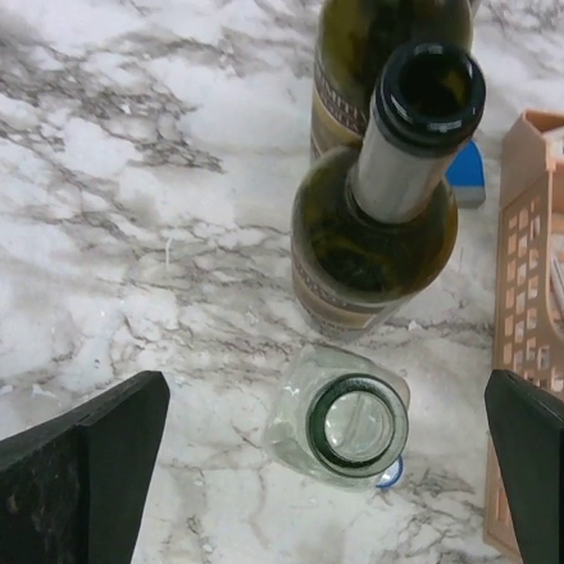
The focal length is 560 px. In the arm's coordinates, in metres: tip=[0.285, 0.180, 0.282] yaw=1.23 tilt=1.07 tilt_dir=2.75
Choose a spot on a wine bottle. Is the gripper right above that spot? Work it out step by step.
Wine bottle: at (373, 208)
Going straight down, the gripper lands at: (326, 384)
Offset right in the picture ≈ 0.018 m
Offset up in the picture ≈ 0.064 m
Picture right, in the arm's axes = (cos(yaw), sin(yaw)) = (cos(1.23), sin(1.23)) = (0.334, 0.942)
Picture up, in the arm's axes = (-sin(yaw), cos(yaw)) = (-0.942, 0.334)
Move = offset right · picture right + offset up · picture up = 0.018 · (0.334, 0.942) + 0.064 · (-0.942, 0.334) = (-0.054, 0.038) m
Goal = tip + move = (0.285, 0.180) + (-0.054, 0.038) = (0.231, 0.218) m
Distance to move = √((-0.054)² + 0.038²) = 0.066 m
Lined up (within 0.02 m)? 0.066 ≥ 0.02, so no
